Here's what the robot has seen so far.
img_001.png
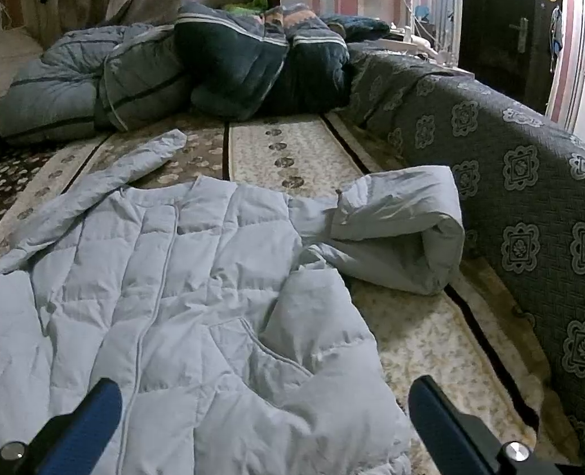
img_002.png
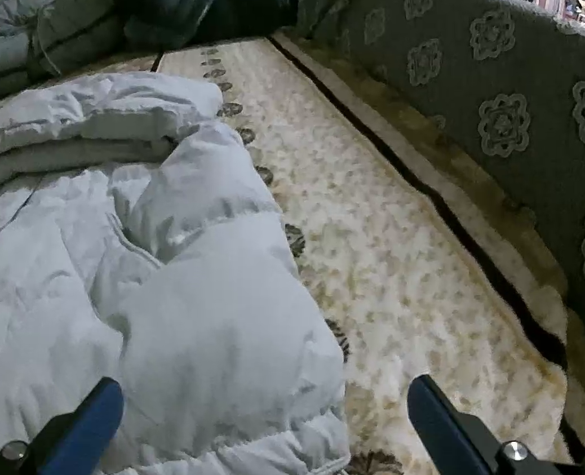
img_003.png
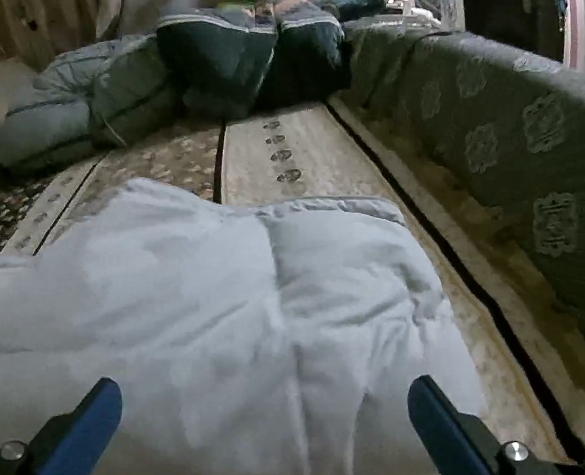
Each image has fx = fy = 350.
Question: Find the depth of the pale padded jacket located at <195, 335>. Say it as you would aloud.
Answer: twenty centimetres

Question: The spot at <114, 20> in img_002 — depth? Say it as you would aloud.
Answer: eighty-two centimetres

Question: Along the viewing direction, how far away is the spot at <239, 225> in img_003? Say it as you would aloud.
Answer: thirty centimetres

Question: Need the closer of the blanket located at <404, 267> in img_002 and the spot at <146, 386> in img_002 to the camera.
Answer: the spot at <146, 386> in img_002

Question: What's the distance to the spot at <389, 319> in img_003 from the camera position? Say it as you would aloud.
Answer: twenty-two centimetres

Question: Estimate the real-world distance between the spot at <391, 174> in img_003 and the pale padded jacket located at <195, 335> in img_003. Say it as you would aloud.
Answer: forty-seven centimetres

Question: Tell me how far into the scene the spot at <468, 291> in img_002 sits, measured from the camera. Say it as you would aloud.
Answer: twenty-four centimetres

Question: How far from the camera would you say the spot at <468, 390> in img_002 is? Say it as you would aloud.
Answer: eighteen centimetres

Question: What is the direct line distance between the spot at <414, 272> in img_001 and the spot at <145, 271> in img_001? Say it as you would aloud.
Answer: thirty-six centimetres

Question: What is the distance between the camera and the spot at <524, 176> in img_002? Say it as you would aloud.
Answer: twenty-nine centimetres

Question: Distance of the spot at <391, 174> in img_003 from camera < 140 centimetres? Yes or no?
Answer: yes

